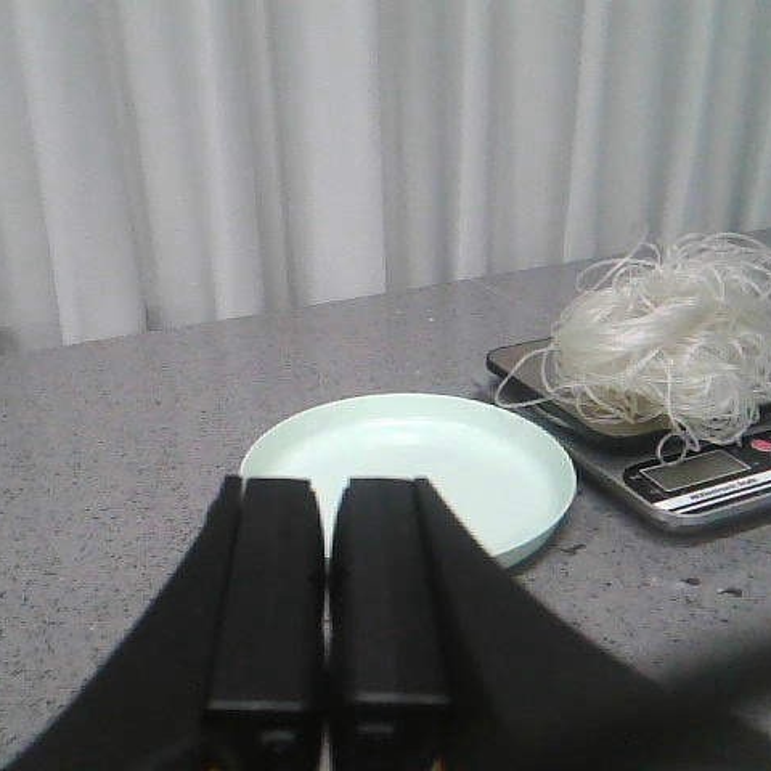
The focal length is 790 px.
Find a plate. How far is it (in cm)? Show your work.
Position in the image: (498, 469)
Endpoints: (241, 466), (573, 486)
Apparent size = √((573 - 241)² + (486 - 466)²) = 333 px
Real size ≈ 18.2 cm
Depth = focal length × real size / apparent size = 790 × 18.2 / 333 = 43.2 cm
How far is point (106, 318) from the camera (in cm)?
72.4
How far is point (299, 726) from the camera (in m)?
0.071
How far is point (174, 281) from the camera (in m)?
0.762
